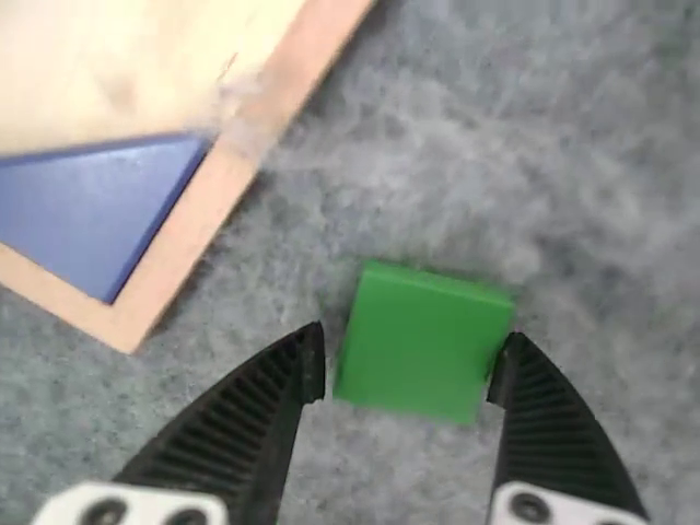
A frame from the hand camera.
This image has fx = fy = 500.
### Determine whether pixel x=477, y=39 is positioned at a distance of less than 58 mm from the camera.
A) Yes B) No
B)

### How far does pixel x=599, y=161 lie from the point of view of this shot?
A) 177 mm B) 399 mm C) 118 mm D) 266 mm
C)

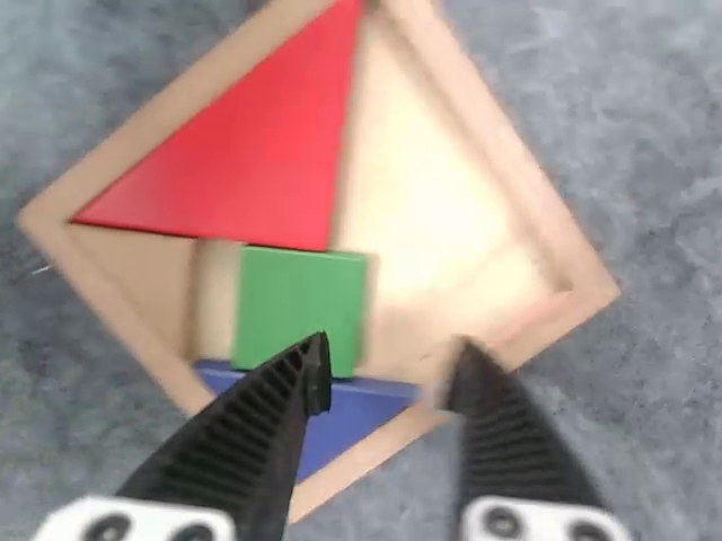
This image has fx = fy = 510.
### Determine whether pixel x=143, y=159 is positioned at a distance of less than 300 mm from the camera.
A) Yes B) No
A)

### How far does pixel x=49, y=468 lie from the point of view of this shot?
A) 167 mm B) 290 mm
A)

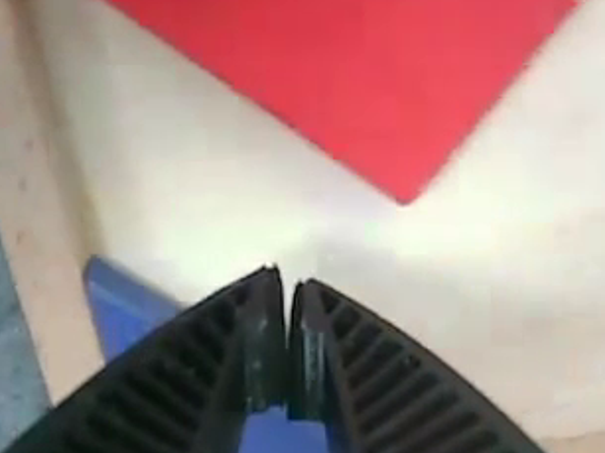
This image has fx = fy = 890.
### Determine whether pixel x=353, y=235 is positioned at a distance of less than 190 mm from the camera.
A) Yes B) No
A)

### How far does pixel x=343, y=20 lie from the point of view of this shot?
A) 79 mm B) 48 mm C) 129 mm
C)

